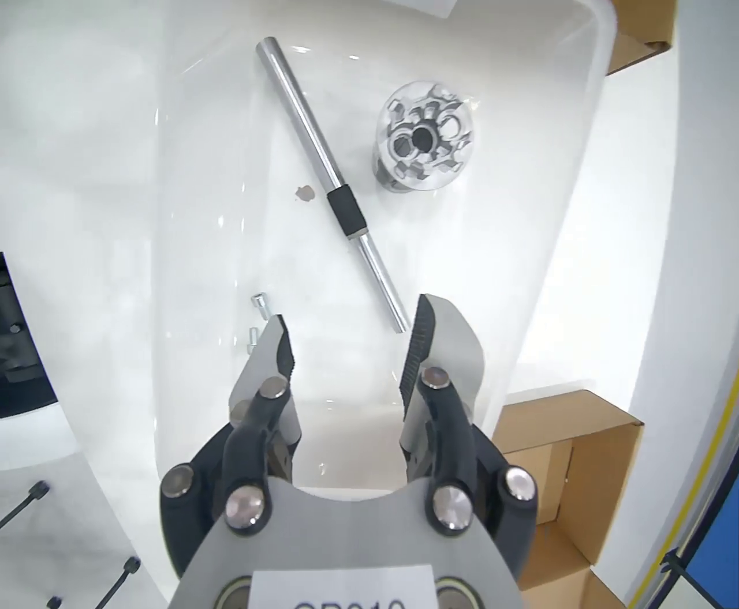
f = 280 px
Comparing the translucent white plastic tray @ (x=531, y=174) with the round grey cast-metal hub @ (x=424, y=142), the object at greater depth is the translucent white plastic tray.
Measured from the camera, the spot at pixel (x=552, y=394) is 0.284 m away.
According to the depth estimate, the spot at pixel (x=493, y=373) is 0.278 m from the camera.
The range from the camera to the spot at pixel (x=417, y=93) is 0.148 m.
